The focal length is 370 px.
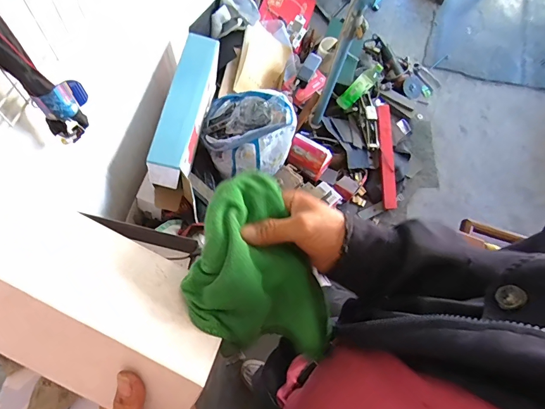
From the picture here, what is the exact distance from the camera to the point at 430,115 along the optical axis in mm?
1703

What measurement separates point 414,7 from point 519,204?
96.8cm

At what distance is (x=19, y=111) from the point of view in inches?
22.95

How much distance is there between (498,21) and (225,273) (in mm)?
1858

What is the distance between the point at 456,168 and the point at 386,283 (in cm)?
144.5

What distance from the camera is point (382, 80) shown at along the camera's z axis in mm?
1614

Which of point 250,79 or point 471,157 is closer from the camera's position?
point 250,79

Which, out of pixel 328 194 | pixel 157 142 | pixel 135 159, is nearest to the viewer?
pixel 157 142

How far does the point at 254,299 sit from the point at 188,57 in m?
0.907

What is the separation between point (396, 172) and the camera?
1.581 m

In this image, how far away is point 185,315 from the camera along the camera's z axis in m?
0.332

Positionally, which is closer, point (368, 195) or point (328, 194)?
point (328, 194)

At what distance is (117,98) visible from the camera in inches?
35.69

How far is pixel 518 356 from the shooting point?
0.195m

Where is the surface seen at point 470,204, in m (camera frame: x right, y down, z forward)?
(0.807, -0.001, 1.584)

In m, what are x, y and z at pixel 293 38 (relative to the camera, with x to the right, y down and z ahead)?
(0.084, -0.688, 1.541)

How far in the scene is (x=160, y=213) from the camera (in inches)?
45.28

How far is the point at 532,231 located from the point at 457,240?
1433mm

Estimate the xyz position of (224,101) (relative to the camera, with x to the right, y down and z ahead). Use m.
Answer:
(-0.159, -0.337, 1.194)

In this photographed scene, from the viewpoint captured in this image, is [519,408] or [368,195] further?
[368,195]

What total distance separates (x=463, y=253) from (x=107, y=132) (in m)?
0.847

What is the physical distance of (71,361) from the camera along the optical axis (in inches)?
11.42

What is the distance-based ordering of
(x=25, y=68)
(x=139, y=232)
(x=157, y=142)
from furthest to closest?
(x=157, y=142) > (x=139, y=232) > (x=25, y=68)
